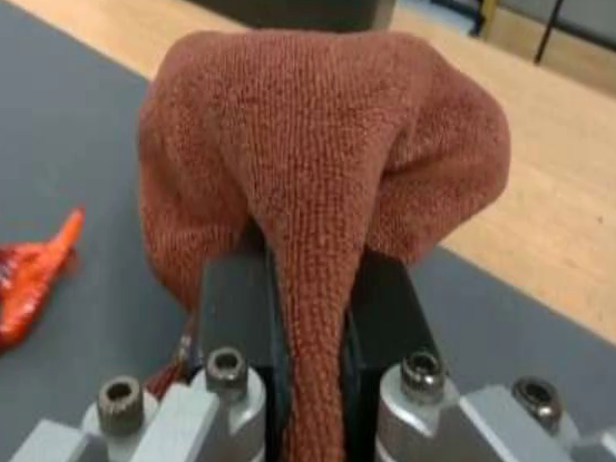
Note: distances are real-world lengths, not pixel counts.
So how far is pixel (127, 53) from pixel (388, 410)? Reply in plain English. ~31.8 cm
Would you say the small rust-brown soft towel seen at (325, 147) sits under 28 cm away from the camera? Reply YES or NO. If it isn't there, say can't see it. YES
If you stretched a string from pixel (115, 22) straight to pixel (302, 249), how long would it be? Reply in plain English. approx 32.7 cm
